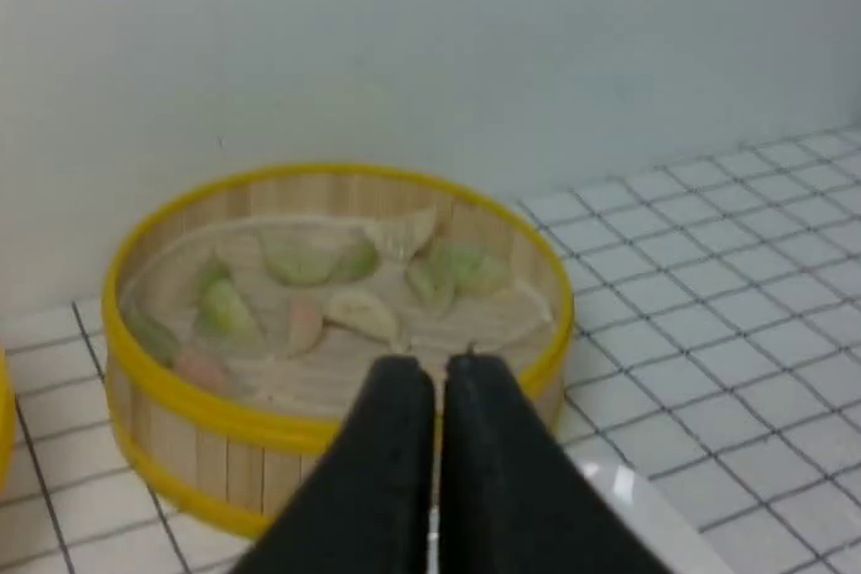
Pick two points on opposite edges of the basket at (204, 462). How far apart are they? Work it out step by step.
Actual size ≈ 27.0 cm
Opposite edges: (107, 405), (548, 241)
Size in pixels = √((548 - 107)² + (405 - 241)²) = 471 px
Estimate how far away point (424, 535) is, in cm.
8.3
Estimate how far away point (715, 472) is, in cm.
62.1
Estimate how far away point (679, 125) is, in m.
0.93
